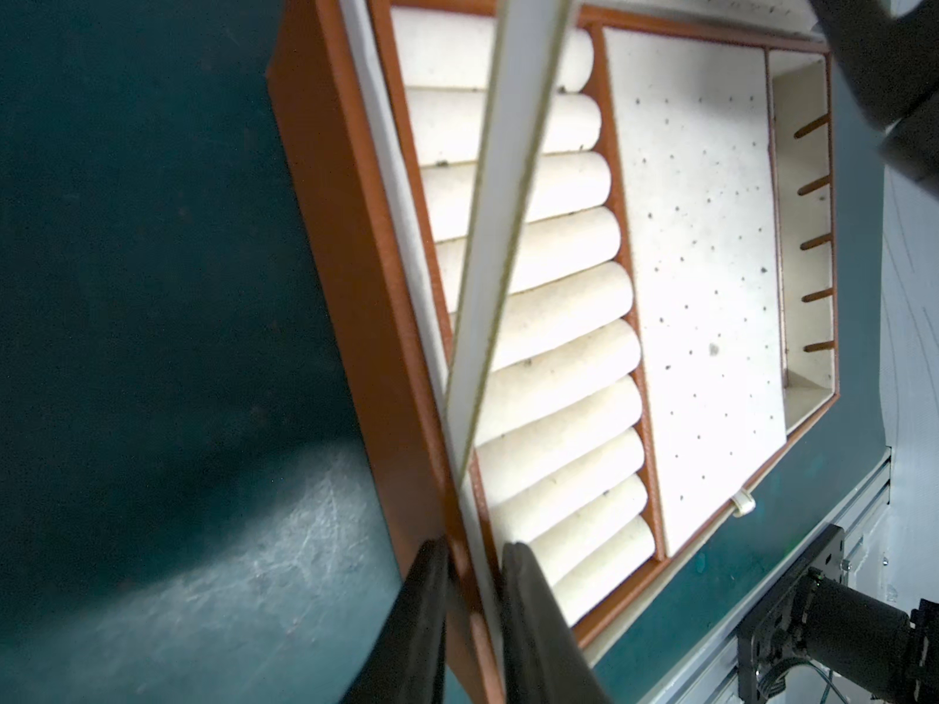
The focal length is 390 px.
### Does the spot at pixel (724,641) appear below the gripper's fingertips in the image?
yes

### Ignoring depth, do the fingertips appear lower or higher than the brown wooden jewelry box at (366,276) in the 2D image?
lower

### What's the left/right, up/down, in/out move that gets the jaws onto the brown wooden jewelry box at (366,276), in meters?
left by 0.023, up by 0.063, forward by 0.016

